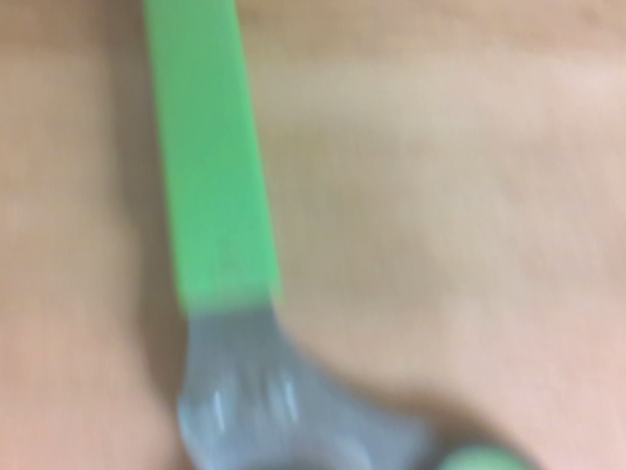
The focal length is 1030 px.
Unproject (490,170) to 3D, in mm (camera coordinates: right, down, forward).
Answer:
(33, -12, 197)

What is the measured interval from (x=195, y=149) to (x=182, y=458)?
0.191 ft

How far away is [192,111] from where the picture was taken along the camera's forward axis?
7.14 inches

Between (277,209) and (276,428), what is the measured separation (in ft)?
0.132

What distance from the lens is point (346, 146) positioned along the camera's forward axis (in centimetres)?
19.5

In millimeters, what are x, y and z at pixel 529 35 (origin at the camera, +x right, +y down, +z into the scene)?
(41, -38, 197)

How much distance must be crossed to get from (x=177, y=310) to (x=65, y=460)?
0.113 feet

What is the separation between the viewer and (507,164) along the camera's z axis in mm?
197

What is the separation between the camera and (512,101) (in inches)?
7.75

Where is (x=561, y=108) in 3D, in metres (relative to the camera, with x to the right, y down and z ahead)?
(0.047, -0.024, 0.197)

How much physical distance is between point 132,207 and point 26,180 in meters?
0.020

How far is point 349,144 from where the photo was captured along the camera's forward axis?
195 millimetres

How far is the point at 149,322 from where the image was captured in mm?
193

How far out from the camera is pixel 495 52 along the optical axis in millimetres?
196

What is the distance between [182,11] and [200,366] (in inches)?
2.48

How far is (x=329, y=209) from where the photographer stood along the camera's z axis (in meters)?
0.195

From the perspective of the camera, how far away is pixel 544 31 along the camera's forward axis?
19.7 cm

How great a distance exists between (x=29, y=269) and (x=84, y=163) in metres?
0.022
